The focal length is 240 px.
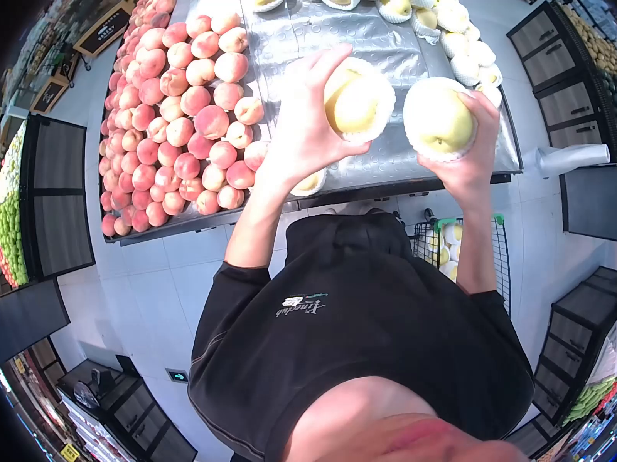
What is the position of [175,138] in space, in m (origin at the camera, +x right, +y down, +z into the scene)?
(-0.344, -0.232, 0.501)

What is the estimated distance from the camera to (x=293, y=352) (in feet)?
0.713

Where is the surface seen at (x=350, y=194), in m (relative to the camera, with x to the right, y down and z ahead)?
(0.128, -0.111, 0.713)

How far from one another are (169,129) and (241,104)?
0.211 meters

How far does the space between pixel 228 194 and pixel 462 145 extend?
0.530 metres

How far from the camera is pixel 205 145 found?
54.2 centimetres

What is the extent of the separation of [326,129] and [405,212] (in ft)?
4.735

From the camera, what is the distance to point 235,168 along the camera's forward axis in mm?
569

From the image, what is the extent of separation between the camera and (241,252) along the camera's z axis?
1.139 ft

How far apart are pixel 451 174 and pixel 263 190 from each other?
22.9cm

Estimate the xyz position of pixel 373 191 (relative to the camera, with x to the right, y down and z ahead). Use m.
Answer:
(0.202, -0.122, 0.716)

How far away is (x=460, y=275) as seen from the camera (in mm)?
373

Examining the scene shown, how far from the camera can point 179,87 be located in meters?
0.447

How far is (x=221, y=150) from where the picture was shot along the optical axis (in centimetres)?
52.3

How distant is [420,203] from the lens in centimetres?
151.3

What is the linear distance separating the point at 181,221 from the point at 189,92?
1.237ft

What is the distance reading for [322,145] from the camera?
0.759 ft

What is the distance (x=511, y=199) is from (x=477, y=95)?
2.091m
